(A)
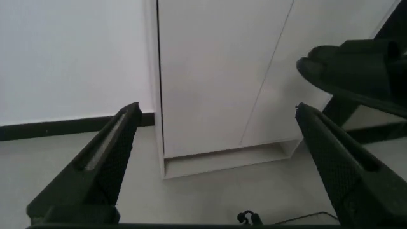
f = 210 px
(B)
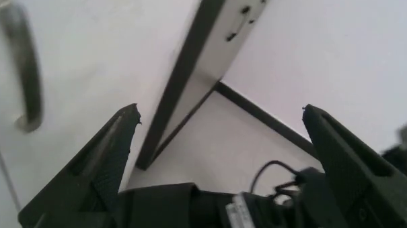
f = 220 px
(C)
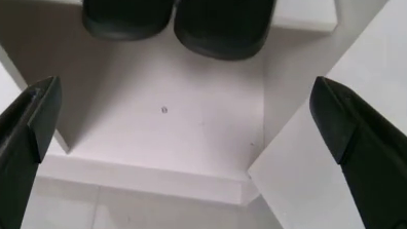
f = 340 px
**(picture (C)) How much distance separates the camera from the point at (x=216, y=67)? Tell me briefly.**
468 millimeters.

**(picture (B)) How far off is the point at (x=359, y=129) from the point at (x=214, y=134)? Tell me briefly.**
roughly 884 millimeters

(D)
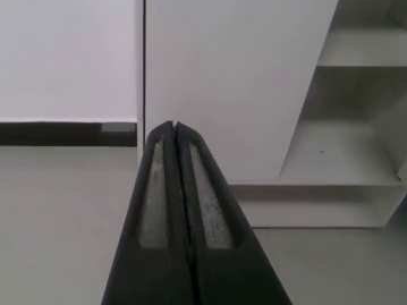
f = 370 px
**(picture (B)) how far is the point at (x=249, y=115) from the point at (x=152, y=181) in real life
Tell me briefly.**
Looks like 832 millimeters.

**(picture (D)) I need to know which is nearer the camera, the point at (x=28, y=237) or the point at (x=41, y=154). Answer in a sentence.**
The nearer one is the point at (x=28, y=237).

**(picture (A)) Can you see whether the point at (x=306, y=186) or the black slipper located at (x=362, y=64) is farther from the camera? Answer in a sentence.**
The point at (x=306, y=186) is the farther one.

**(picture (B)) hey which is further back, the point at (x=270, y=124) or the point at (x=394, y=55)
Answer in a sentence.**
The point at (x=270, y=124), it's more distant.

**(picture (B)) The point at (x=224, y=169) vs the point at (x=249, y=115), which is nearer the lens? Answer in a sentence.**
That's the point at (x=224, y=169).

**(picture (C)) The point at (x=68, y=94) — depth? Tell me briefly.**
450 millimeters.

